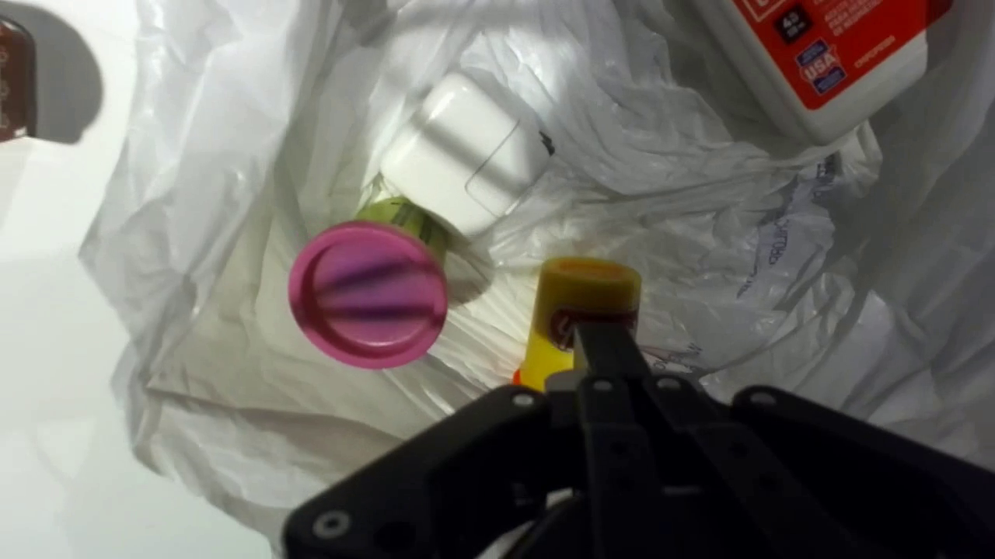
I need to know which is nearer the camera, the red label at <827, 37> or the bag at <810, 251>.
the red label

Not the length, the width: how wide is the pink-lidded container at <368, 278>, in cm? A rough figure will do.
about 5 cm

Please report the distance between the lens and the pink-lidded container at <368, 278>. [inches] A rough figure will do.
about 7 in

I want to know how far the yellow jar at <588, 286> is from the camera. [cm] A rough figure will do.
about 18 cm

